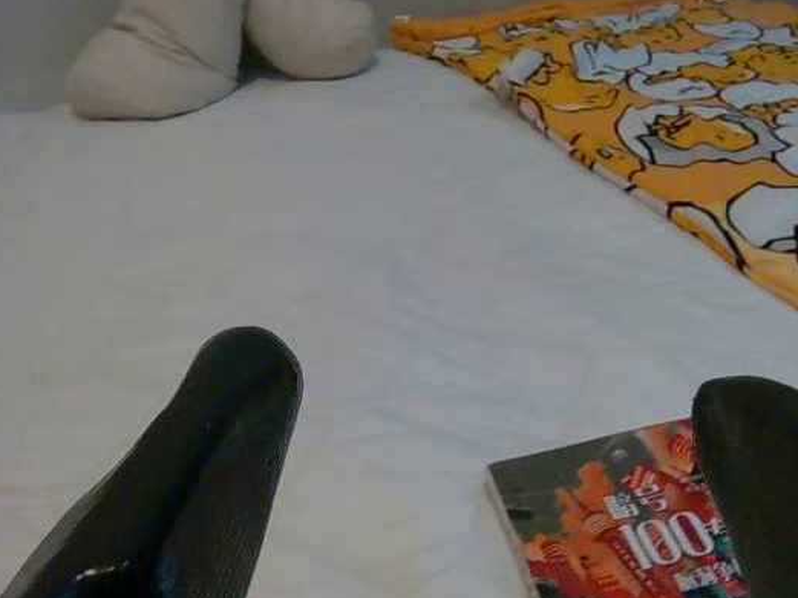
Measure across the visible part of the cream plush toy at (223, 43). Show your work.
True size ≈ 41.7 cm
Edges: (88, 43), (376, 43)
Size in pixels = 376 - 88 = 288 px
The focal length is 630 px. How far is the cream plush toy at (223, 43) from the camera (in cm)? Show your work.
Distance from the camera = focal length · true size / size in pixels = 630 · 41.7 / 288 = 91.2 cm
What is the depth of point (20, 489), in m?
0.372
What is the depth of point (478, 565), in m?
0.320
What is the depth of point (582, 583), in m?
0.304
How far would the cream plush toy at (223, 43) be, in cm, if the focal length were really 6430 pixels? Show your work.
Distance from the camera = focal length · true size / size in pixels = 6430 · 41.7 / 288 = 931.0 cm
